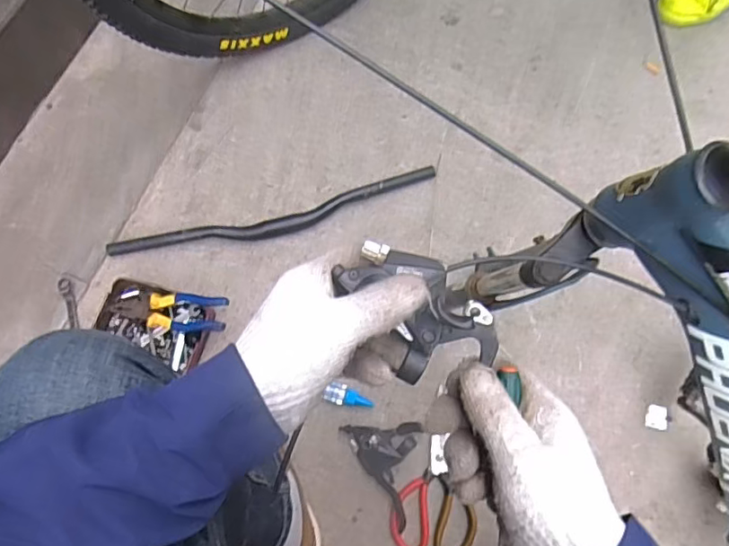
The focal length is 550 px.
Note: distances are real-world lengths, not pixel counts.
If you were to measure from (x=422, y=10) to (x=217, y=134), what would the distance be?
1.485ft

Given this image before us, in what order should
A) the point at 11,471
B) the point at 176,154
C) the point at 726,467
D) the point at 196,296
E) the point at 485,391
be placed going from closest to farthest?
the point at 11,471 → the point at 485,391 → the point at 726,467 → the point at 196,296 → the point at 176,154

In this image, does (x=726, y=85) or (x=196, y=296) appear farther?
(x=726, y=85)

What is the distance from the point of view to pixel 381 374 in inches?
14.18

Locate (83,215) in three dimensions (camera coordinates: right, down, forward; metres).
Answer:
(-0.468, -0.096, 0.910)

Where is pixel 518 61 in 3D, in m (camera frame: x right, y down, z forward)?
(0.286, -0.393, 1.017)

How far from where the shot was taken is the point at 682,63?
103.1cm

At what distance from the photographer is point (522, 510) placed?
31.4 cm

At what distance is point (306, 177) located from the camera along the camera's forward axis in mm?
939

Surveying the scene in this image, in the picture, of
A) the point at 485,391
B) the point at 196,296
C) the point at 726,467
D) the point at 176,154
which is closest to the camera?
the point at 485,391

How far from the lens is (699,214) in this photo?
38.7 cm

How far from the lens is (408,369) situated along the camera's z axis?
0.367m

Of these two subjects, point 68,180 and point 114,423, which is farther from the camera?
point 68,180

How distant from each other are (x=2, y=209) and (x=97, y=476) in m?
0.817

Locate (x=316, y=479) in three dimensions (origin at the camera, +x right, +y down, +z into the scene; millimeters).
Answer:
(-70, 302, 803)

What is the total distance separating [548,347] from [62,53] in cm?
97.9

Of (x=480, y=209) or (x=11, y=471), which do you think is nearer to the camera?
(x=11, y=471)

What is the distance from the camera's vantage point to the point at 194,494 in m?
0.307

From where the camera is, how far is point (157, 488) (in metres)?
0.296

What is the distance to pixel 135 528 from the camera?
0.293 m

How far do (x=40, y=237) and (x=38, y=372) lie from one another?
651mm

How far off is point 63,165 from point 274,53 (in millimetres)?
419

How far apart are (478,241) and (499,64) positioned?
1.150 feet
